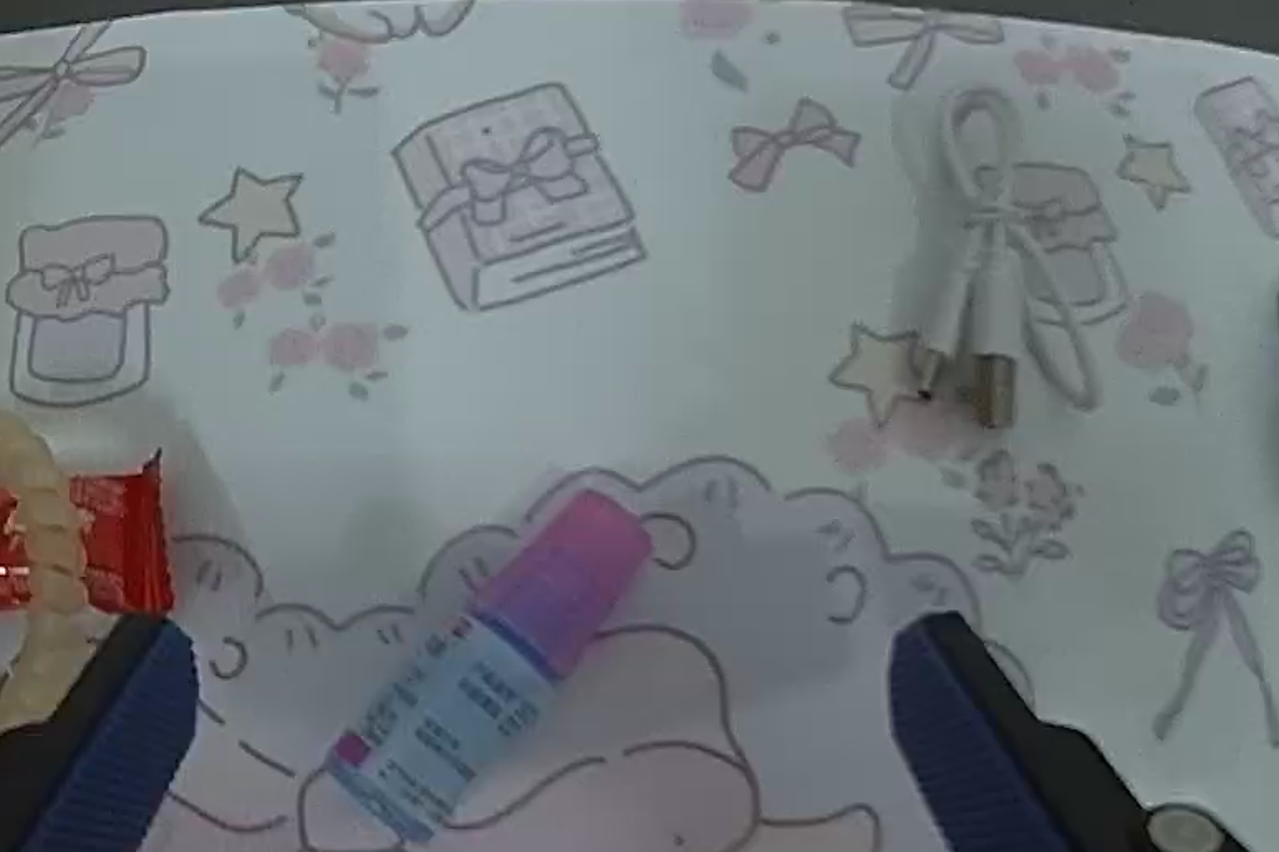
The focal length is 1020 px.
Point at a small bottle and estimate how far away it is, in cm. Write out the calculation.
Position in the image: (494, 680)
Edges: (456, 624), (547, 706)
Span in the image = √((547 - 456)² + (706 - 624)²) = 122 px
True span ≈ 1.7 cm
Distance from the camera = focal length × true span / span in the image = 1020 × 1.7 / 122 = 14.2 cm
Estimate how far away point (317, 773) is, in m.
0.143
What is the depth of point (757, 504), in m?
0.164
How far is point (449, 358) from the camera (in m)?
0.171
